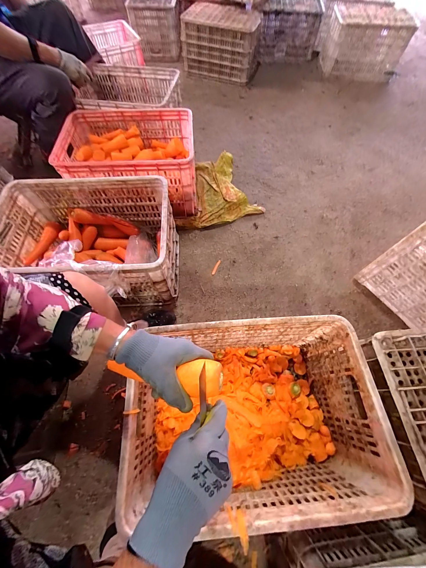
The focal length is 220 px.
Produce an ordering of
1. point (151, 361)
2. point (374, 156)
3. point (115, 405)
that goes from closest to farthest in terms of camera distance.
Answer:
point (151, 361), point (115, 405), point (374, 156)

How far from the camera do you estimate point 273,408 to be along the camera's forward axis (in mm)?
608

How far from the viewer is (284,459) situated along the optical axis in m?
0.568

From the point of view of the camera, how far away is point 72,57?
2.851 feet

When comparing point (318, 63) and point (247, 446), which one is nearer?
point (247, 446)

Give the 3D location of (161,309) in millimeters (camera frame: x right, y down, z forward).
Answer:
(-193, 94, 817)

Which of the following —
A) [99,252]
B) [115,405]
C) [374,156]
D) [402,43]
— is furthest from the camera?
[402,43]

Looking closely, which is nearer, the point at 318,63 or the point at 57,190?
the point at 57,190

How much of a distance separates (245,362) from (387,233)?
86.3 centimetres

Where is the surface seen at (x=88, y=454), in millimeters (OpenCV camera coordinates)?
(-354, 485, 620)

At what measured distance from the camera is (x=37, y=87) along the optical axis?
31.52 inches

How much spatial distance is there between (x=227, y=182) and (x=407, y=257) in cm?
75.9

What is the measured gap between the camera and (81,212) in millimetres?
760

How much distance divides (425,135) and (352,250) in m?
1.026

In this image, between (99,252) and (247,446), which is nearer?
(247,446)

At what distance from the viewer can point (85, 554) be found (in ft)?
0.768

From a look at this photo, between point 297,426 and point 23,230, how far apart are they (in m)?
1.045

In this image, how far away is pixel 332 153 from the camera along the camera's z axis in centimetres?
118.0

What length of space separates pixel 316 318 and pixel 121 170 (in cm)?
79.5

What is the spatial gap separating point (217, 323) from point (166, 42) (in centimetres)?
217.1

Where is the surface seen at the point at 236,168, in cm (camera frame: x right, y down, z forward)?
(12.4, -59.9, 112.9)

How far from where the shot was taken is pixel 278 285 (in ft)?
2.828

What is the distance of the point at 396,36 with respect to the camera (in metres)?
1.374
